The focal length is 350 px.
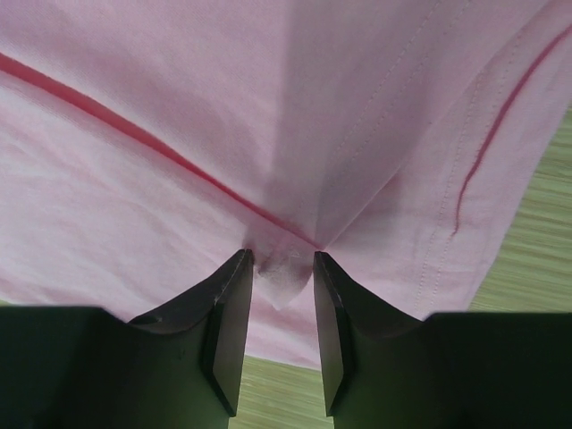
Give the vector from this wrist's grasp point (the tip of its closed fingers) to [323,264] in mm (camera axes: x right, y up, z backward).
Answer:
(16, 1, 28)

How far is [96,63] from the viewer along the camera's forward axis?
13.4cm

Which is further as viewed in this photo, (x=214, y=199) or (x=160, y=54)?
(x=214, y=199)

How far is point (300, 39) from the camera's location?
0.115 m

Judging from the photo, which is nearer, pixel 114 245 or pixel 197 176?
pixel 197 176

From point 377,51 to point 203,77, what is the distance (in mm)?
63

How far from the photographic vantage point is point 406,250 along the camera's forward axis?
15.7 centimetres

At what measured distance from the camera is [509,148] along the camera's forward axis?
0.122 meters

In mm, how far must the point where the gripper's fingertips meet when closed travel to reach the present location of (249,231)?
20

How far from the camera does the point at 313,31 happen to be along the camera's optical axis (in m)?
0.113

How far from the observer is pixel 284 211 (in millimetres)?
154

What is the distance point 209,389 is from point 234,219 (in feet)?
0.306

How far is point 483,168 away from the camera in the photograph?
127 millimetres

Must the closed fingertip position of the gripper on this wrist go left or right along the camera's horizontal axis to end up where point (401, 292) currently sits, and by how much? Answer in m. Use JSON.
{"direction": "right", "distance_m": 0.059}

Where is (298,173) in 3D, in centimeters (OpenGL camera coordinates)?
(0.4, 1.6, -14.2)

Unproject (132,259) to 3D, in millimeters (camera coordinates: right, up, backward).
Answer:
(-90, -26, -203)

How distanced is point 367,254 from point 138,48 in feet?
0.417

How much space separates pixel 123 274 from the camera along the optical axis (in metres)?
0.213

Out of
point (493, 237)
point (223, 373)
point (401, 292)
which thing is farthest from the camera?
point (401, 292)

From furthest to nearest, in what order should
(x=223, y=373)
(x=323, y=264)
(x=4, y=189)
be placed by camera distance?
(x=4, y=189)
(x=323, y=264)
(x=223, y=373)

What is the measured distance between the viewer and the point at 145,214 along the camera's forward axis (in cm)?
17.9

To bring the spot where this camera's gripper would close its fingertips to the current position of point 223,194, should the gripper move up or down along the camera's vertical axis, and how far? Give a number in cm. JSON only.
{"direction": "up", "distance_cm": 2.7}

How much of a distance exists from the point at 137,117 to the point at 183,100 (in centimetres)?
2.2

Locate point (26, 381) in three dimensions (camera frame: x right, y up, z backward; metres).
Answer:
(-0.023, -0.015, -0.031)

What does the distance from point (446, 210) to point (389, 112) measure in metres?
0.049

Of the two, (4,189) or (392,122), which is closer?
(392,122)

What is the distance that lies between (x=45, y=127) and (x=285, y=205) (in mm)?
109
